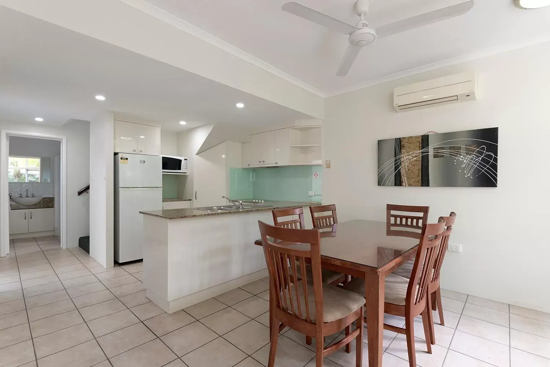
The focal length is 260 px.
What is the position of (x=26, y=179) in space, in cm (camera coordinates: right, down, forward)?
(-573, -9, 596)

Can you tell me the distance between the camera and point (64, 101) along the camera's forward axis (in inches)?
120

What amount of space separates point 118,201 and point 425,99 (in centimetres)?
409

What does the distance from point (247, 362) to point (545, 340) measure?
2.24m

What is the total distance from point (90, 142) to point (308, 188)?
355 cm

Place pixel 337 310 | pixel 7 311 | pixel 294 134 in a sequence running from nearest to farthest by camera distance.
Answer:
pixel 337 310
pixel 7 311
pixel 294 134

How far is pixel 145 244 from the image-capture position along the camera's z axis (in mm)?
2707

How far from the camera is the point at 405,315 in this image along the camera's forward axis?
1.58 metres

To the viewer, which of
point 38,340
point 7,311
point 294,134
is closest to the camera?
point 38,340

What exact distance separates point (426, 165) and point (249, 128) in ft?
9.09

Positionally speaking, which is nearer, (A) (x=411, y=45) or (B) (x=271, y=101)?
(A) (x=411, y=45)

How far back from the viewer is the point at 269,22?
7.05ft

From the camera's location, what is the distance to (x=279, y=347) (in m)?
1.86

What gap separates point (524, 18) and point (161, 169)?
14.6ft

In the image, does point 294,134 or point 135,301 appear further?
point 294,134

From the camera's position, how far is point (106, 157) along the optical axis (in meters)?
3.54

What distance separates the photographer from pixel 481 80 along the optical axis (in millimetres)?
2674

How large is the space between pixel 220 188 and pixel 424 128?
3474 millimetres

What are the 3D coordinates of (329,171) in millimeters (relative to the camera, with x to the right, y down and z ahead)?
(826, -178, 3912)

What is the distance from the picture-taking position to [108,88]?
2.66 meters

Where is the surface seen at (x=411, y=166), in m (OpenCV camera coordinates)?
(1.63, -0.21, 3.08)

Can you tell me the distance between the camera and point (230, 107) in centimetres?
332

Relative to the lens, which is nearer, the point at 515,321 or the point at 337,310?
the point at 337,310
